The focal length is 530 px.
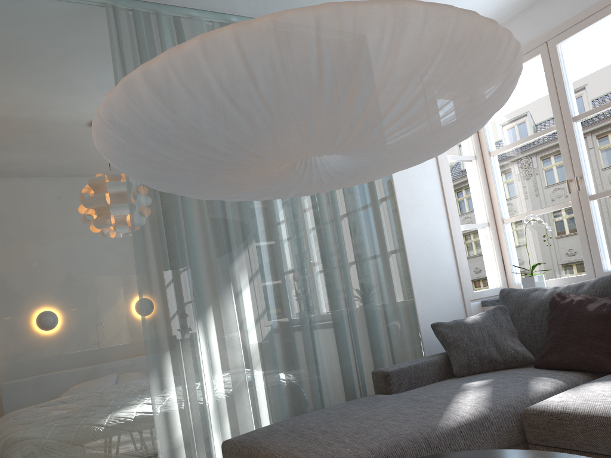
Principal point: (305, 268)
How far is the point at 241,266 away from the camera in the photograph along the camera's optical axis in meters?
2.97

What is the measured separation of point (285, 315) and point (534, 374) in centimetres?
137

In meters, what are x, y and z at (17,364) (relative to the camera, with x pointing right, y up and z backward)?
(-1.29, -0.43, -2.36)

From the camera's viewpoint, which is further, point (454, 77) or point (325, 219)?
point (325, 219)

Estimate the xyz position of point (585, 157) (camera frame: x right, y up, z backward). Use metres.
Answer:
(18.51, 7.35, -34.94)

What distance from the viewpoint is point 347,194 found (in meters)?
3.41

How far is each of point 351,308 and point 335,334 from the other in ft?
0.67

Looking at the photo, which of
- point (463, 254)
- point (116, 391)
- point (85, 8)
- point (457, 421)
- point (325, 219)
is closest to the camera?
point (457, 421)

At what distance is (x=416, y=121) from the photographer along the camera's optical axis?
62.1 inches

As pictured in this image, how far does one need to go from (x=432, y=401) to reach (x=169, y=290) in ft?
4.69

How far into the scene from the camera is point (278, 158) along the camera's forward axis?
1.66 m

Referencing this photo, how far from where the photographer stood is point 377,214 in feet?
11.5

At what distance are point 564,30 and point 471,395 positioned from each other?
253cm

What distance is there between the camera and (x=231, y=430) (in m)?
2.80

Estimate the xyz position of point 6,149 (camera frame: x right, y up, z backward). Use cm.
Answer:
(-140, 55, -247)

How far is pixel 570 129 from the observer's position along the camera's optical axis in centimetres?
348

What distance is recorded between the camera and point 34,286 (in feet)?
8.00

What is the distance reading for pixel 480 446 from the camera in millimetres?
2112

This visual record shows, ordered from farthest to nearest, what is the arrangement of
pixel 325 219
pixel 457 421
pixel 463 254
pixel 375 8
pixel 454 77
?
pixel 463 254
pixel 325 219
pixel 457 421
pixel 454 77
pixel 375 8

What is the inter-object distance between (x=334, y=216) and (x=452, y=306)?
111 centimetres

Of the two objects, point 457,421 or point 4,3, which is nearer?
point 457,421

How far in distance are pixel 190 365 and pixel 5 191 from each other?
47.4 inches

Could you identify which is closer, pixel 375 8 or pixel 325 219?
pixel 375 8
